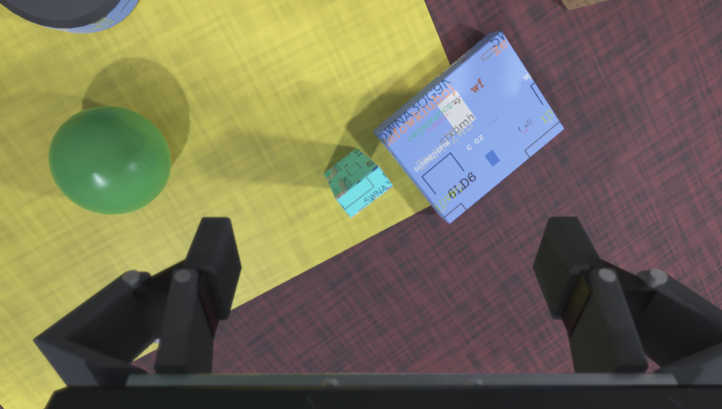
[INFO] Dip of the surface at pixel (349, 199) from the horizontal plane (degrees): 0
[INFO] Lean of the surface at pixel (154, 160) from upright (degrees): 29
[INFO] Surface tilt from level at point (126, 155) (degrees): 36
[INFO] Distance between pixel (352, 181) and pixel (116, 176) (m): 0.13
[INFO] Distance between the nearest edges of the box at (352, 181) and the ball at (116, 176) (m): 0.10
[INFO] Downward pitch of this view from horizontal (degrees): 73
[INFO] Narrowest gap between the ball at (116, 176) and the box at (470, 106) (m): 0.14
